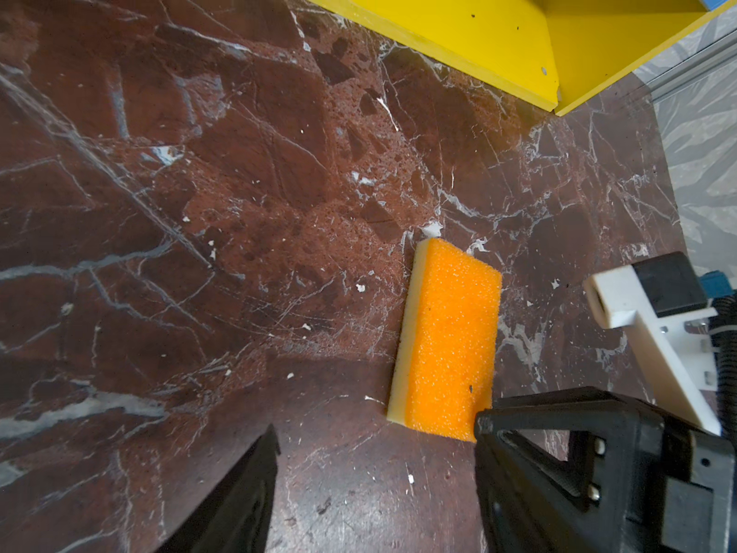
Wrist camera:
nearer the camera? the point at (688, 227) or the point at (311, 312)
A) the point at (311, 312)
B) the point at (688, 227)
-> A
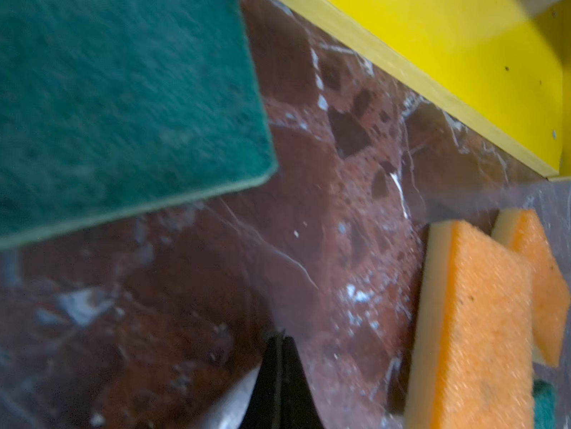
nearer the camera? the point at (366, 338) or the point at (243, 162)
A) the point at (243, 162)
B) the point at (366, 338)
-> A
